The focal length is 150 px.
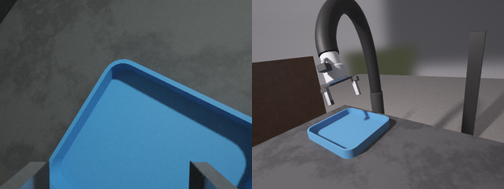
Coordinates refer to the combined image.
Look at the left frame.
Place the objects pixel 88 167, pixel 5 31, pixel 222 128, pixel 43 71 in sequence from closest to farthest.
pixel 222 128, pixel 88 167, pixel 43 71, pixel 5 31

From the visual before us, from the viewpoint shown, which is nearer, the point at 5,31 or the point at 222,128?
the point at 222,128

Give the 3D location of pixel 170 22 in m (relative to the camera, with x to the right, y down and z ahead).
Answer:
(0.084, -0.136, 0.275)

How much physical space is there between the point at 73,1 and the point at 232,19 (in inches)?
13.33

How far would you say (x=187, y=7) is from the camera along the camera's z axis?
0.273 m

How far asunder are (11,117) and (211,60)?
0.414 metres

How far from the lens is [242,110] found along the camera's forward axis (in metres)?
0.214

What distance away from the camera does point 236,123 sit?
210 mm

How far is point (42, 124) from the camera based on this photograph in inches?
11.55

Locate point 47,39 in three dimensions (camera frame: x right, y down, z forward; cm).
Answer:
(-18.5, -13.0, 34.3)

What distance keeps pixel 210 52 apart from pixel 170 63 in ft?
0.214

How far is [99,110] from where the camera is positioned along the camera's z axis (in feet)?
0.874

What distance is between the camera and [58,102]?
29.6 centimetres

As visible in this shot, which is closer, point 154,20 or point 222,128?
point 222,128

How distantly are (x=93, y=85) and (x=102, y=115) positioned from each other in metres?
0.064

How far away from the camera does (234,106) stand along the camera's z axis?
0.218 meters

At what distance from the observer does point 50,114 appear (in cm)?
29.4
